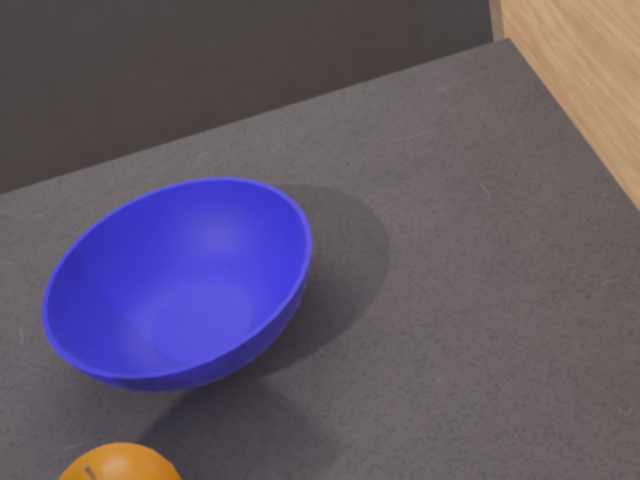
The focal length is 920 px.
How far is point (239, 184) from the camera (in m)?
0.596
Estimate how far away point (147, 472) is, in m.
0.438
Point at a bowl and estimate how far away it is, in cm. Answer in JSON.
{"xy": [180, 284], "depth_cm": 60.8}
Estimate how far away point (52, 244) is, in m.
0.681
